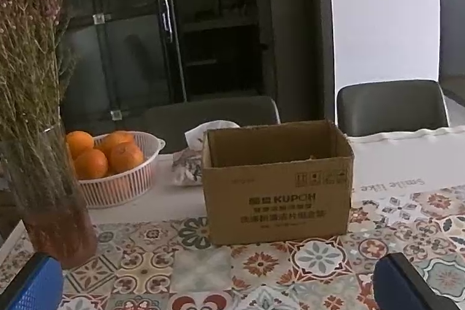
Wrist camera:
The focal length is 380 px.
Measured across, the brown cardboard box at column 276, row 186 comes to 231 mm.
The distance between the lens and the brown cardboard box at column 276, row 186 is 564 mm.
In camera coordinates, the tissue pack at column 189, row 164 has a depth of 807 mm.
